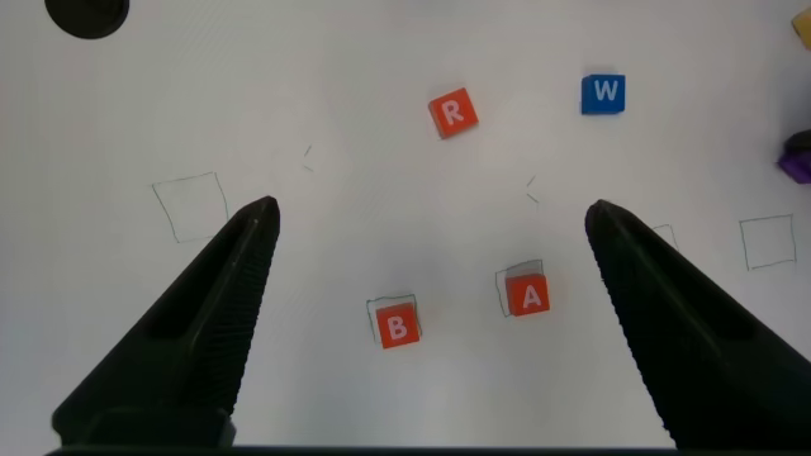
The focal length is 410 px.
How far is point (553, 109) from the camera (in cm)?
34.1
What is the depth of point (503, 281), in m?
0.344
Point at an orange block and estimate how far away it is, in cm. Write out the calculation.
Location: (454, 118)
Edges: (435, 120), (472, 105)
Span in the image = sqrt((472 - 435)**2 + (120 - 105)**2) = 40 px
True span ~ 3.1 cm
Distance = focal length * true span / span in the image = 410 * 3.1 / 40 = 31.8 cm
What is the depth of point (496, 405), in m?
0.349
